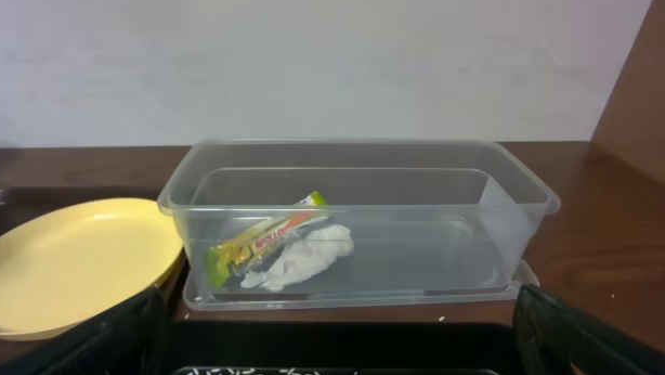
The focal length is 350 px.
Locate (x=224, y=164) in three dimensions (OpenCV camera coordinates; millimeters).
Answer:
(-110, -24, 360)

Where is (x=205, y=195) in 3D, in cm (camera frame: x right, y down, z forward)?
(-12.0, 0.8, 33.2)

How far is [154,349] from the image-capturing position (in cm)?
9.0

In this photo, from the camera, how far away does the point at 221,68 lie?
1.789 ft

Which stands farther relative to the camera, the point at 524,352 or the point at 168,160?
the point at 168,160

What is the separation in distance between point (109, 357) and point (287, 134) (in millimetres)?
551

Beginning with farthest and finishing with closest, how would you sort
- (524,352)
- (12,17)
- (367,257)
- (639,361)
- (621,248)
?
(12,17) → (621,248) → (367,257) → (524,352) → (639,361)

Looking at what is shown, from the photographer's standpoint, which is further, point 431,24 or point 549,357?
point 431,24

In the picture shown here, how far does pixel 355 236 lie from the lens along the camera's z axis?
0.284m

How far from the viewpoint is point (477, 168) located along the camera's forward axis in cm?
38.5

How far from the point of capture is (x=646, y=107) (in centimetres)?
56.2

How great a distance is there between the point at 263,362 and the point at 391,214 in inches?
5.67

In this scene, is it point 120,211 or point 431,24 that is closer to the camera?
point 120,211

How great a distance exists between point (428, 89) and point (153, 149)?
0.473 m

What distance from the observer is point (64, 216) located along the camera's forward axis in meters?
0.386

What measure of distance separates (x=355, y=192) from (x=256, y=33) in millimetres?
304

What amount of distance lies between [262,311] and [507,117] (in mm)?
547

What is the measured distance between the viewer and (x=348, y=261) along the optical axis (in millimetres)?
301

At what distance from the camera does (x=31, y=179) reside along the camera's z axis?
19.32 inches

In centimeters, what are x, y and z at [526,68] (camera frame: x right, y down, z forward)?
(32.6, -19.9, 58.5)

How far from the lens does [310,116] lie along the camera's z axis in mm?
596

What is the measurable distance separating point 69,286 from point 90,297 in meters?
0.028

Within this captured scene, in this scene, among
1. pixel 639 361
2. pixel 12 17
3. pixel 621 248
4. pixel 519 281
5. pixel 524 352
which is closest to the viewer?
pixel 639 361
